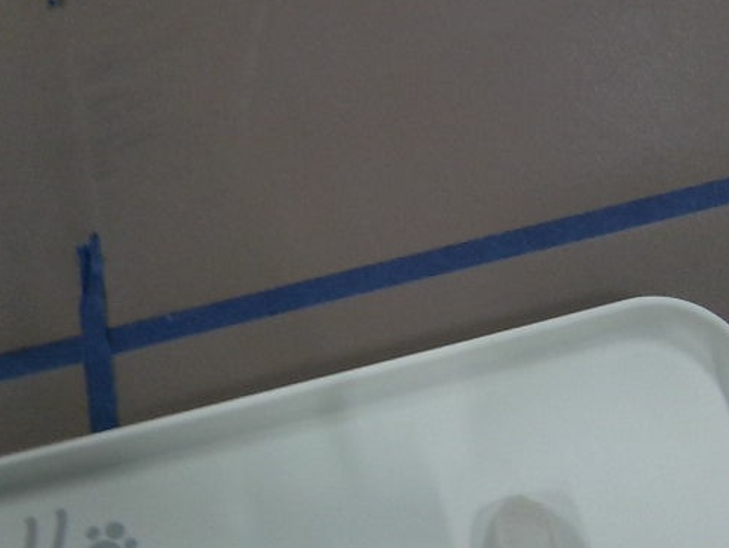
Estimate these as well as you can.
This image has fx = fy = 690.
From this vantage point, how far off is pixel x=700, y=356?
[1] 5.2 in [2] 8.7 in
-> [2] 8.7 in
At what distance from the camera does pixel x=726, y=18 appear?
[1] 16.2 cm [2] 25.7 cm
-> [2] 25.7 cm
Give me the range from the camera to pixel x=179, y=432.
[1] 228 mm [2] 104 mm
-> [1] 228 mm
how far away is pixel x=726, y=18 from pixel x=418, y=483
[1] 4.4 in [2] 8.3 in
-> [2] 8.3 in
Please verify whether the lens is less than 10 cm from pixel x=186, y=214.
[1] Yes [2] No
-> [2] No
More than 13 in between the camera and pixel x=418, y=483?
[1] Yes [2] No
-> [2] No
